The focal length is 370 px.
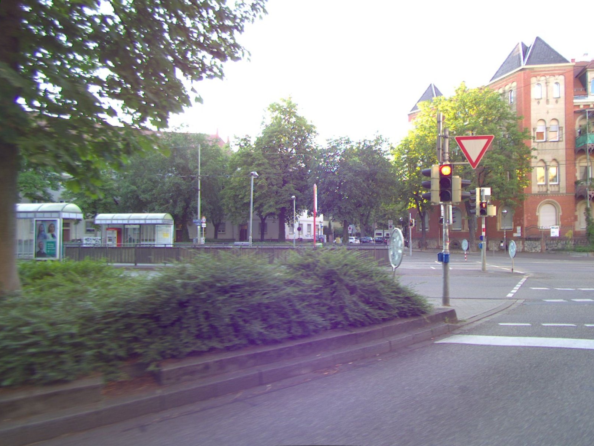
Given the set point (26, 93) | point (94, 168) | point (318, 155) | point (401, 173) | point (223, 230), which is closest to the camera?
point (26, 93)

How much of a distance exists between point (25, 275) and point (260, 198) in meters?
29.6

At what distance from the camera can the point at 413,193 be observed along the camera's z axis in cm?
4054

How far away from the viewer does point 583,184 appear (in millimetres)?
32354

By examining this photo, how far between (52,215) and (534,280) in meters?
20.2

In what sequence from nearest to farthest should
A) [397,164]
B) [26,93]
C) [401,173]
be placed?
[26,93] < [397,164] < [401,173]

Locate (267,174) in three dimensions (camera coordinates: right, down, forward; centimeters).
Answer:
(-276, -455, 3566)

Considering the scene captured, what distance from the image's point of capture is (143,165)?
43.6 meters

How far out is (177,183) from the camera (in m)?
38.1

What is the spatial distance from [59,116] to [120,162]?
3.05 ft

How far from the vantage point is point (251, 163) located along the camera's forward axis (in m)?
35.7

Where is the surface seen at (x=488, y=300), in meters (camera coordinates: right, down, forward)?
(4.40, 1.72, 8.12)

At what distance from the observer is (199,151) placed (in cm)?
4129

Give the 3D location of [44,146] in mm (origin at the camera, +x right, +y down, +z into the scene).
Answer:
(-2944, -852, 4489)

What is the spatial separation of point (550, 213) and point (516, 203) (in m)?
3.01

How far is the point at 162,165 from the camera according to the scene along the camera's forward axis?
42249 millimetres

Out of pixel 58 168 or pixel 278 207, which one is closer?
pixel 58 168

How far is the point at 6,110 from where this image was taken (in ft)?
14.0

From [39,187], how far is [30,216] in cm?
3116

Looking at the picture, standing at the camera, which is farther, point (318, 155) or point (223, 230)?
point (223, 230)

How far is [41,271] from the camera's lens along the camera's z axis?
7.27 metres

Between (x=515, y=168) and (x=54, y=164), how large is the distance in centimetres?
3487
